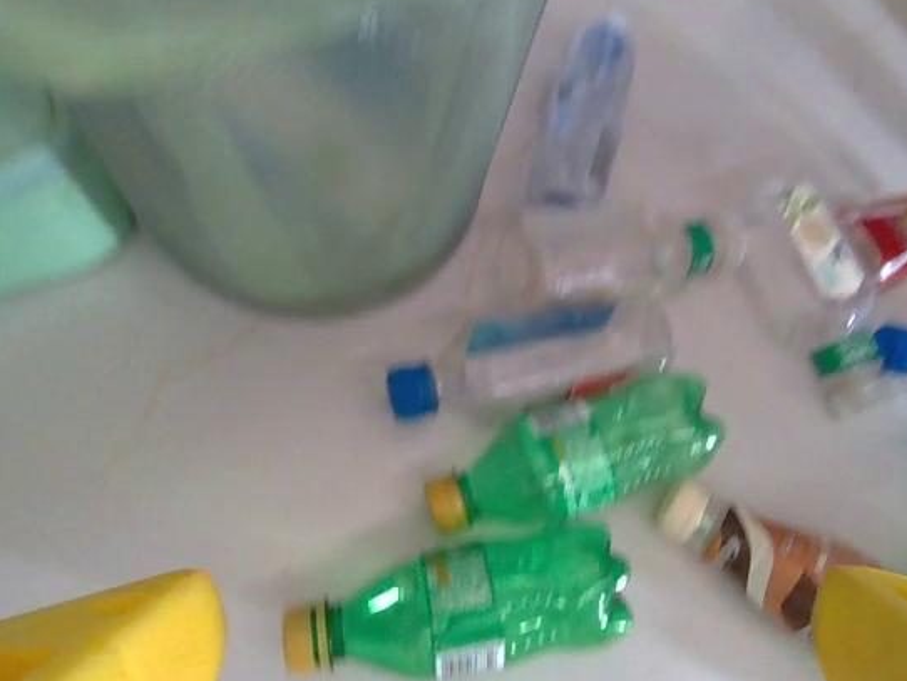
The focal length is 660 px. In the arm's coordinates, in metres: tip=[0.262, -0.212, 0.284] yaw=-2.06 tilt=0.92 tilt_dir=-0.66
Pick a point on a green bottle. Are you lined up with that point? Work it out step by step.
Green bottle: pixel (469, 609)
Spot straight below the gripper: (415, 652)
Gap right in the image ≈ 0.022 m
Gap up in the image ≈ 0.018 m
Image right, in the arm's axes = (cos(yaw), sin(yaw)) = (cos(-2.06), sin(-2.06)) = (-0.470, -0.883)
Image up, in the arm's axes = (-sin(yaw), cos(yaw)) = (0.883, -0.470)
Move = gap right × image right + gap up × image up = 0.022 × (-0.470, -0.883) + 0.018 × (0.883, -0.470) = (0.006, -0.028) m
Target = tip + move = (0.262, -0.212) + (0.006, -0.028) = (0.268, -0.240) m
Length of the move = √(0.006² + (-0.028)²) = 0.029 m
Lined up (within 0.02 m)? 0.029 ≥ 0.02, so no
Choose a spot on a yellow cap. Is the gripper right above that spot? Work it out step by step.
Yellow cap: pixel (444, 492)
Spot straight below the gripper: (415, 652)
Gap right in the image ≈ 0.013 m
Gap up in the image ≈ 0.076 m
Image right, in the arm's axes = (cos(yaw), sin(yaw)) = (cos(-2.06), sin(-2.06)) = (-0.470, -0.883)
Image up, in the arm's axes = (-sin(yaw), cos(yaw)) = (0.883, -0.470)
Move = gap right × image right + gap up × image up = 0.013 × (-0.470, -0.883) + 0.076 × (0.883, -0.470) = (0.061, -0.047) m
Target = tip + move = (0.262, -0.212) + (0.061, -0.047) = (0.323, -0.259) m
Length of the move = √(0.061² + (-0.047)²) = 0.077 m
Lined up (within 0.02 m)? 0.077 ≥ 0.02, so no
